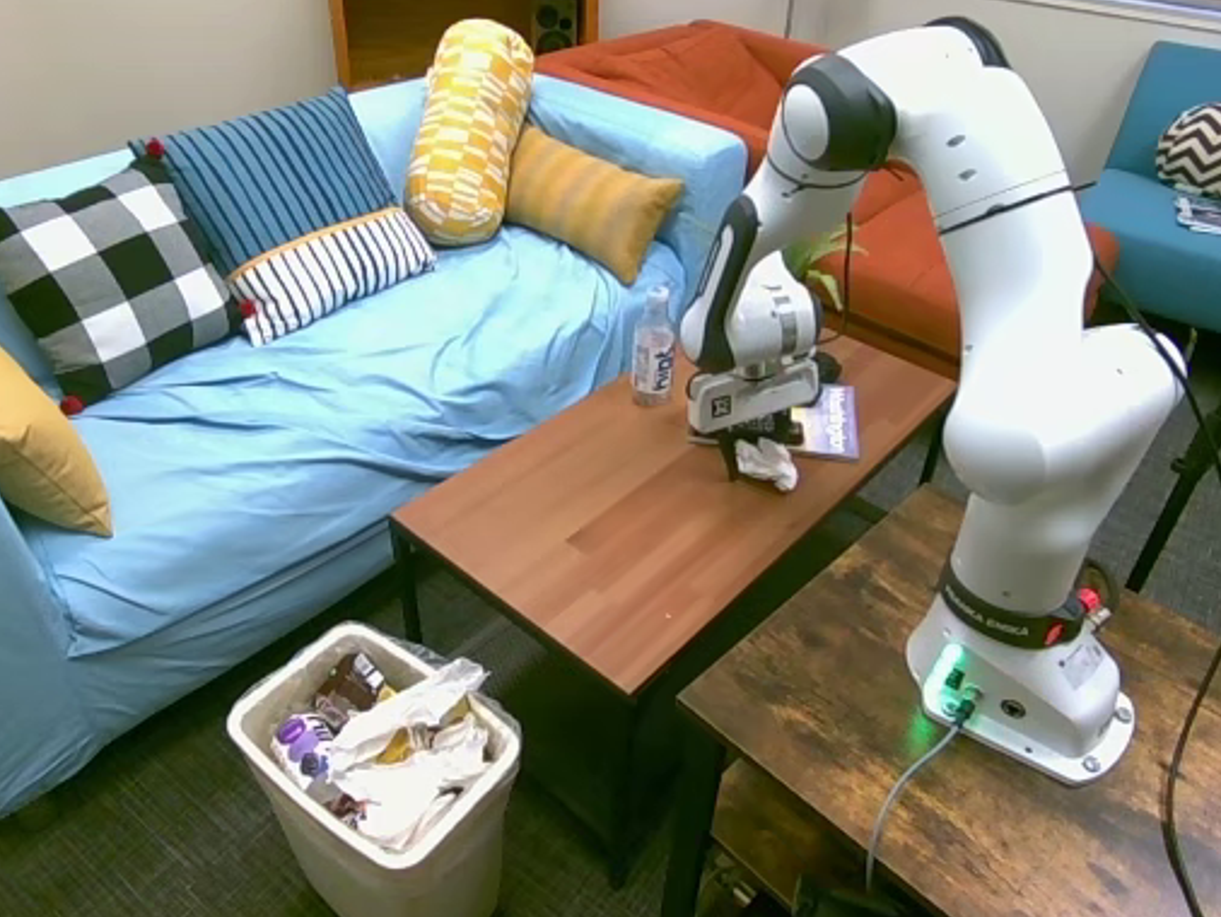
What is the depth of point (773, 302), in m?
1.19
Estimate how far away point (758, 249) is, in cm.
106.9
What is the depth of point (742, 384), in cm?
134.1
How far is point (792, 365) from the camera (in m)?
1.35
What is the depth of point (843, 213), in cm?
104.0
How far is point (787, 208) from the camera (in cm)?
103.5
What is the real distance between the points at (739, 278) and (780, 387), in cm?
31.3
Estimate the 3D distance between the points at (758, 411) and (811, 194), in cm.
42.4
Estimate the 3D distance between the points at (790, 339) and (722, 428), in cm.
21.5
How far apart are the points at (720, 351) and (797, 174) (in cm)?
24.2
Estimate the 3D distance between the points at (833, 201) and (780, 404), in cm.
42.0
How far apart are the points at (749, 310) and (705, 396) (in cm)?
18.0
